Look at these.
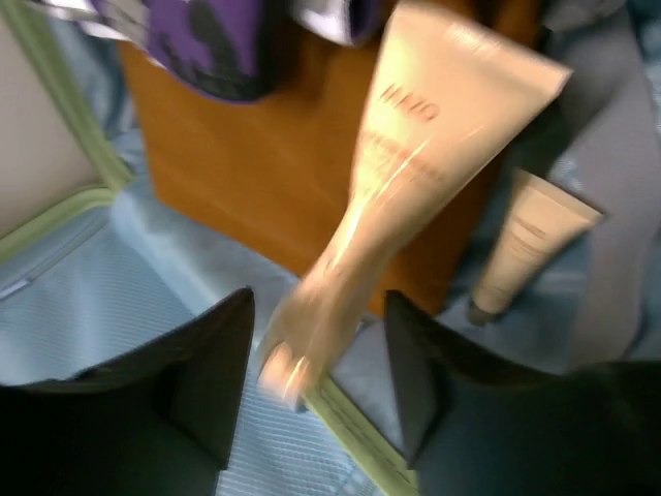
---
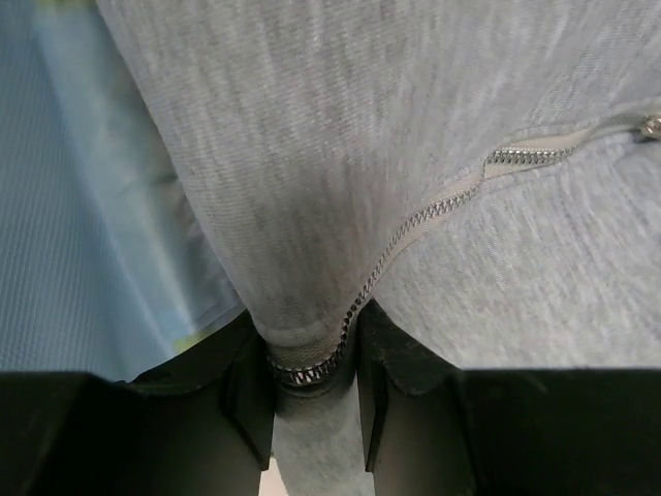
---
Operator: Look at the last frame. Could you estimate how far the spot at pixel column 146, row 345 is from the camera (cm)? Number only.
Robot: 31
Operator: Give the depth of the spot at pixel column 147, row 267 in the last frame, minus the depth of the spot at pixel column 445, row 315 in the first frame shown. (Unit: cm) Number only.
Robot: 5
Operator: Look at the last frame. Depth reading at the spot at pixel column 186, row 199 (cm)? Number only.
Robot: 33
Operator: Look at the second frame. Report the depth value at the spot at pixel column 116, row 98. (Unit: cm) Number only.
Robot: 29
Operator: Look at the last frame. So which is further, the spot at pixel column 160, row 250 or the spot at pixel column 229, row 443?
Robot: spot at pixel column 160, row 250
